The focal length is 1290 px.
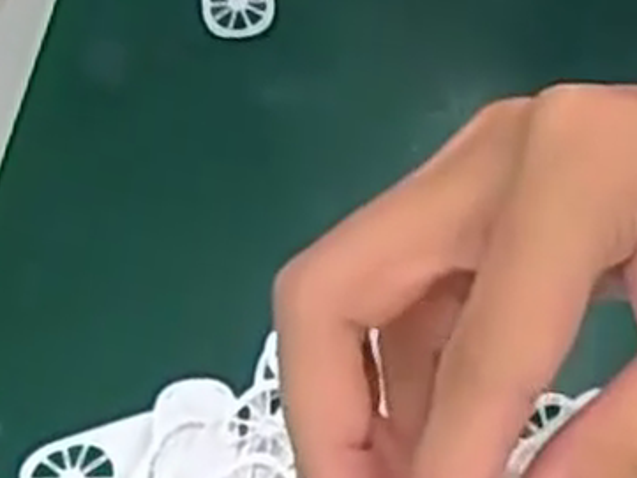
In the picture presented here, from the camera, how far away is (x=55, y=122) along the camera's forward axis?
51.2cm

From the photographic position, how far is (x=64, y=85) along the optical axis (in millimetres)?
519

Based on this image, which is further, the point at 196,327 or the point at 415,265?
the point at 196,327

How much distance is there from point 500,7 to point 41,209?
0.674 ft

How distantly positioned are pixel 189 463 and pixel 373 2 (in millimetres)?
207

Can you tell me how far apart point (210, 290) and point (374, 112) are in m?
0.099

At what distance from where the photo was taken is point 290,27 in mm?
529

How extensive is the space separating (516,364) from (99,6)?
0.351 metres

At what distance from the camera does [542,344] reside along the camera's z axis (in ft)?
0.743

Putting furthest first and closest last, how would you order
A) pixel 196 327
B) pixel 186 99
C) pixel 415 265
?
1. pixel 186 99
2. pixel 196 327
3. pixel 415 265

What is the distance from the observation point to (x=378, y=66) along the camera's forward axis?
0.524m

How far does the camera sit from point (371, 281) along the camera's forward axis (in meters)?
0.247

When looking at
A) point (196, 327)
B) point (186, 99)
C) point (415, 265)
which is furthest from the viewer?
point (186, 99)

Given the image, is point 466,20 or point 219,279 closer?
point 219,279

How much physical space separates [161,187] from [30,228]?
0.050m

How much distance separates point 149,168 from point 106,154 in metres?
0.017

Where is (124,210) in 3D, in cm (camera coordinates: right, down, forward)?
(-7.3, -1.1, 49.9)

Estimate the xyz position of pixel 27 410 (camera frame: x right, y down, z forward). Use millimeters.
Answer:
(-99, 58, 463)

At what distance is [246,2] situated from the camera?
1.736 feet

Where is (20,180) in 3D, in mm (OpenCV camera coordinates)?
(-112, -23, 500)

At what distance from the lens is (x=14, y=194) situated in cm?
49.8

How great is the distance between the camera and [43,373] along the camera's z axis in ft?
1.536
